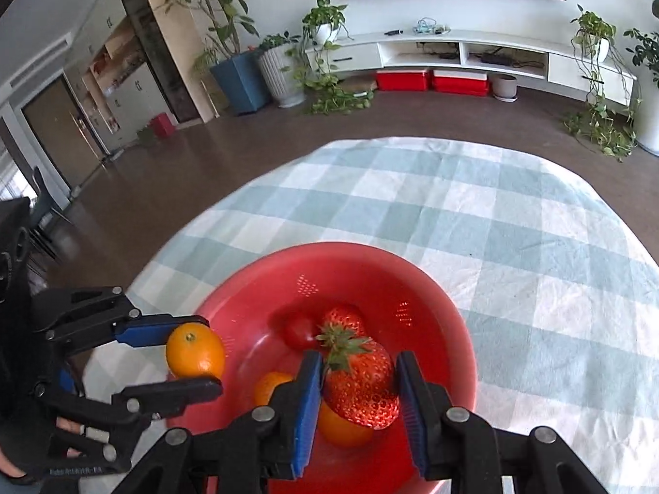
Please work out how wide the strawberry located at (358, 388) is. About 2.7 centimeters
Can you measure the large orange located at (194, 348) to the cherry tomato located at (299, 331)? About 9.0 centimeters
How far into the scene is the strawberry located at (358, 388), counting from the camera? About 10.7 centimeters
